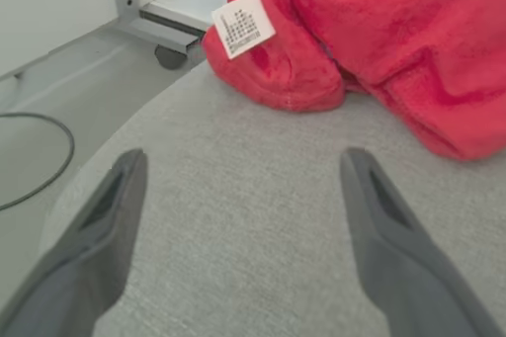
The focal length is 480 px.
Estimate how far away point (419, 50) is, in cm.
24.6
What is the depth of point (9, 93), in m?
0.92
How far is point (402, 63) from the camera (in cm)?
25.2
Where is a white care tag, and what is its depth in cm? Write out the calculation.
Position in the image: (240, 19)
Opposite edges: (218, 37), (266, 13)
Size in the image = √((266 - 218)² + (37 - 13)²) = 54 px
True size ≈ 3.0 cm
Distance = focal length × true size / size in the image = 480 × 3.0 / 54 = 26.7 cm
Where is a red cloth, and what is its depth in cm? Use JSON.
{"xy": [407, 19], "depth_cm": 24.7}
